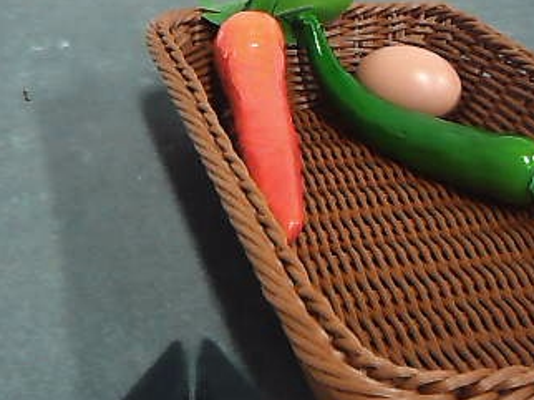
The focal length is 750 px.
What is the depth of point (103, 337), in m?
0.30
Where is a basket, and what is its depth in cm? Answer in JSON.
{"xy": [513, 380], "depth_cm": 20.2}
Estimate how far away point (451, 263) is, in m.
0.33
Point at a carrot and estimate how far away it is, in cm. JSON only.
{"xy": [259, 113], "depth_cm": 36.5}
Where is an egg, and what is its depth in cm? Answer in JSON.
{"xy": [408, 78], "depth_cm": 41.7}
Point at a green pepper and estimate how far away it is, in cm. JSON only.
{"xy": [422, 136], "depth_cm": 37.9}
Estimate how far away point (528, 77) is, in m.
0.40
